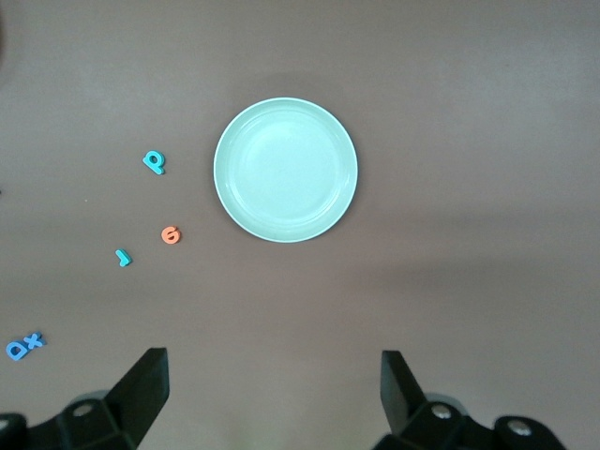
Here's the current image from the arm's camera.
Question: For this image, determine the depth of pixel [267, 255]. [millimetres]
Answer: 553 mm

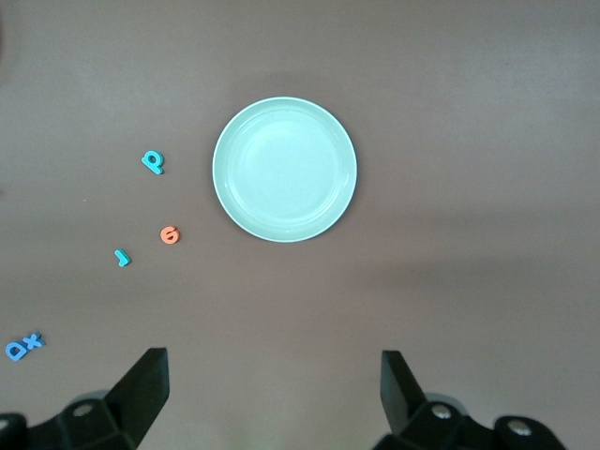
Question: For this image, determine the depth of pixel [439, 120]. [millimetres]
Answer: 503 mm

